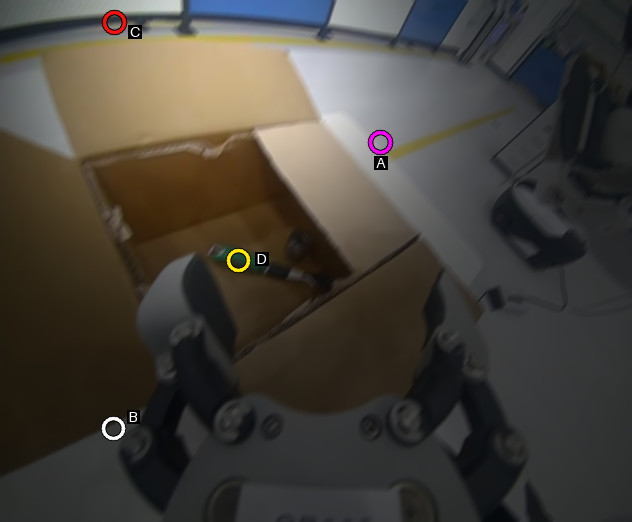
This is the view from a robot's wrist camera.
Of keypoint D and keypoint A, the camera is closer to keypoint D.
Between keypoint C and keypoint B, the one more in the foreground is keypoint B.
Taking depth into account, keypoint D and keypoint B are 0.241 meters apart.
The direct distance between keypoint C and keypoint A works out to 2.054 meters.
